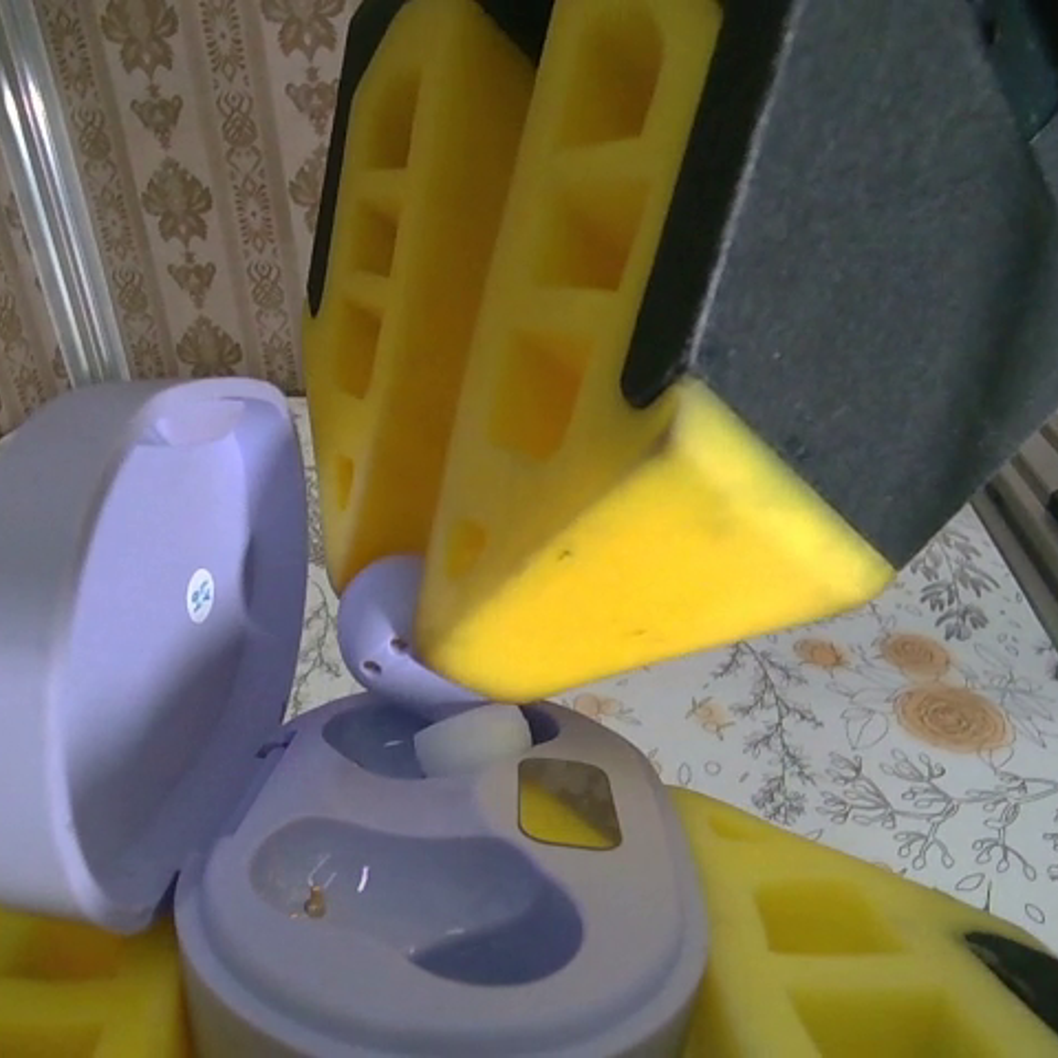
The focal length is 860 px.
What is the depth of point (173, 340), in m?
0.81
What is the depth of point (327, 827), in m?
0.07
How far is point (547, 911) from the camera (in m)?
0.06
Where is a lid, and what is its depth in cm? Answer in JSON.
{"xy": [45, 710], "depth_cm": 4.6}
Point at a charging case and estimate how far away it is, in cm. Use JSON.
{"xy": [364, 904], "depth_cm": 6.6}
